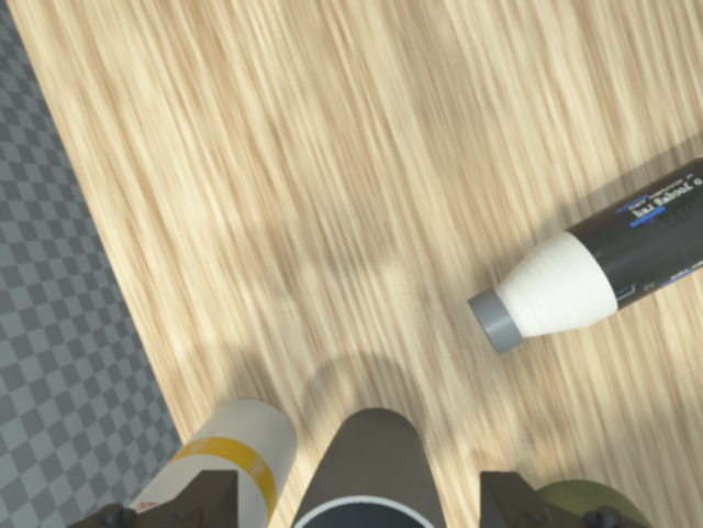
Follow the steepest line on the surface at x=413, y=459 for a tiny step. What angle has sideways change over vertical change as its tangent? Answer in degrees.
5
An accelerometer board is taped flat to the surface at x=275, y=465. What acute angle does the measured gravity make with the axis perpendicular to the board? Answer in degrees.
90
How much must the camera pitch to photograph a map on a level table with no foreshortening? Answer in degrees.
8
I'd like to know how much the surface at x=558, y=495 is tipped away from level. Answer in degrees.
89
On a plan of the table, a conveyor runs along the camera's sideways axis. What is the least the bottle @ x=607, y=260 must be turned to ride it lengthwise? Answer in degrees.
30
